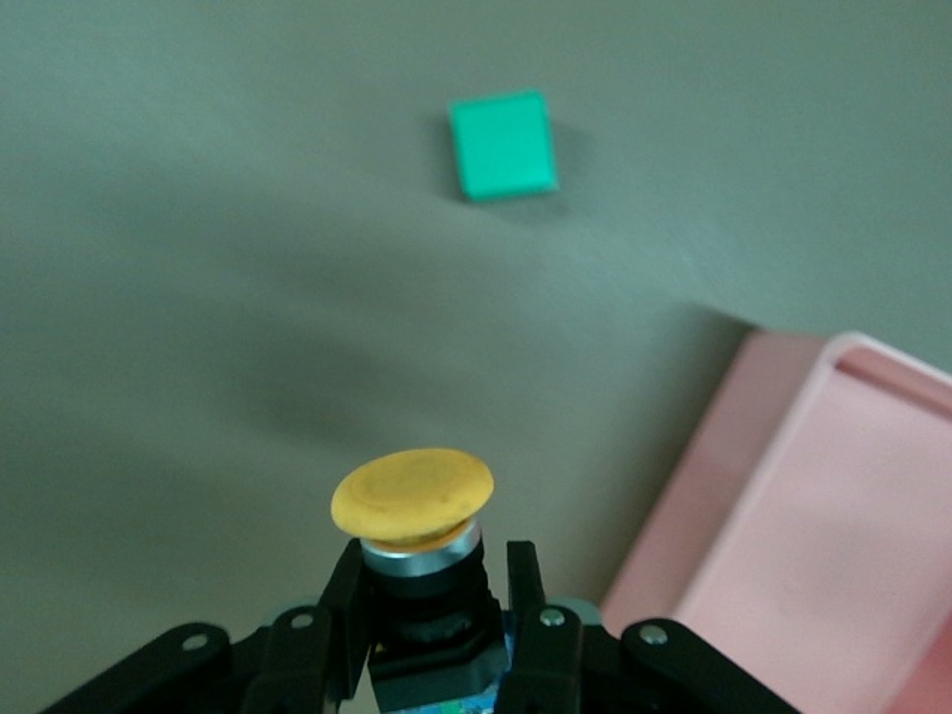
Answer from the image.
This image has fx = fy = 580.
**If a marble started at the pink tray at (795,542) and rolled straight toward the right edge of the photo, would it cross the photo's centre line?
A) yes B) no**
B

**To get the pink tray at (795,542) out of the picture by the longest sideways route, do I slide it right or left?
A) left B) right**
A

